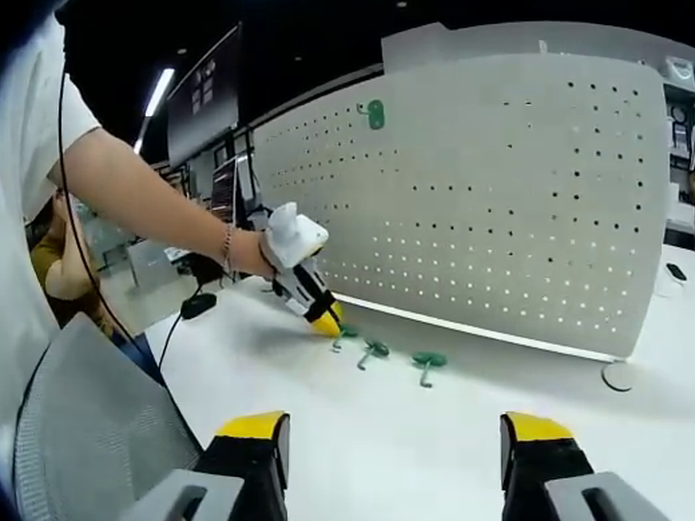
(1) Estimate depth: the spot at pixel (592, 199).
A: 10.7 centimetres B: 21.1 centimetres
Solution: B
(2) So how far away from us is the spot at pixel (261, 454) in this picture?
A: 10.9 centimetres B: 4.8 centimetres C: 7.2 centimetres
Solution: C
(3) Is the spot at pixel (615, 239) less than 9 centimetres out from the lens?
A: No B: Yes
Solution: A
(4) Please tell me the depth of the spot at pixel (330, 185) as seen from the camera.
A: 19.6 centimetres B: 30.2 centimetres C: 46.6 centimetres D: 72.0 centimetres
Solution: C
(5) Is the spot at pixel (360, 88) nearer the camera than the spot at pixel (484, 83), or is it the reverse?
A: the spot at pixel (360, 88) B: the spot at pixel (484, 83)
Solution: B
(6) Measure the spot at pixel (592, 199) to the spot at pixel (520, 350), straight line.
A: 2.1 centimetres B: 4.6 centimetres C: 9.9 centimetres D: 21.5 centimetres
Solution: D
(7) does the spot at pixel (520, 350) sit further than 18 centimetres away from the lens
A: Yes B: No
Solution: A
